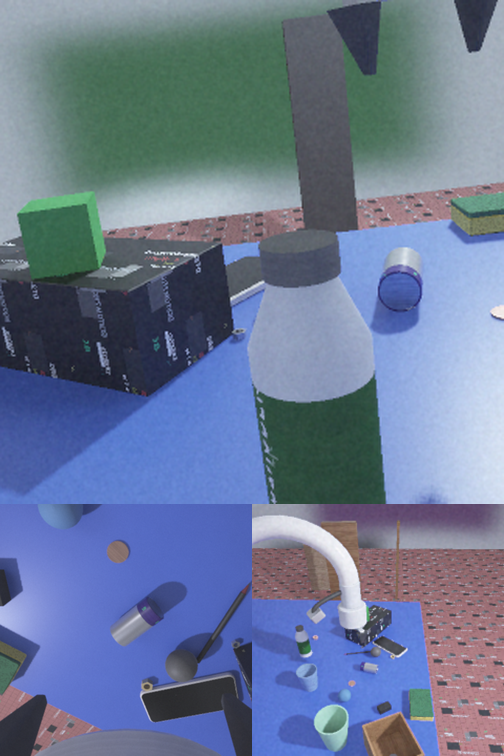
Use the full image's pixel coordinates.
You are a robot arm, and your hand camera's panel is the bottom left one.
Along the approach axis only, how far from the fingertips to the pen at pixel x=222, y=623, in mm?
Approximately 170 mm
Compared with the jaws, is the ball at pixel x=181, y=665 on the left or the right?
Right
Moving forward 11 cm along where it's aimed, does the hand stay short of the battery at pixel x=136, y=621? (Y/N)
Y
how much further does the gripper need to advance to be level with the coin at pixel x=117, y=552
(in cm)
Approximately 18.0 cm
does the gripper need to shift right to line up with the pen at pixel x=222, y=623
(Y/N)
Y
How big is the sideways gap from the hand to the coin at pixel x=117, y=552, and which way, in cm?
Left: 2.2 cm
